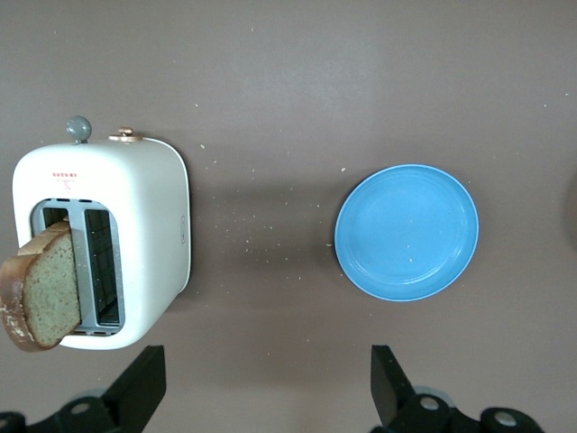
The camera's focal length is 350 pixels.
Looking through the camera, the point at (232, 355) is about 56 centimeters away.
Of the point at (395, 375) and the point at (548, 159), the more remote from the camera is the point at (548, 159).
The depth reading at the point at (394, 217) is 49 centimeters.
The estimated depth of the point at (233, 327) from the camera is 55 centimeters.
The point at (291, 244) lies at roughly 51 centimeters from the camera.
